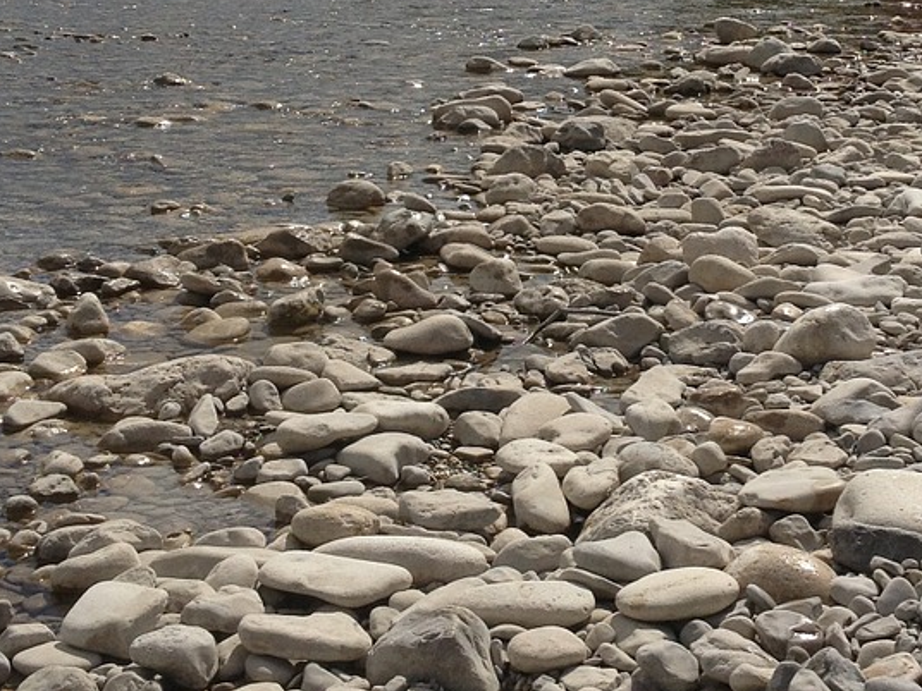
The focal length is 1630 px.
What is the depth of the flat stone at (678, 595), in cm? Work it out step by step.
Edges: (615, 600), (740, 588)
True size ≈ 22.0 cm
Size in pixels = √((740 − 615)² + (600 − 588)²) = 126 px
Depth = focal length × true size / size in pixels = 1630 × 22.0 / 126 = 284.6 cm
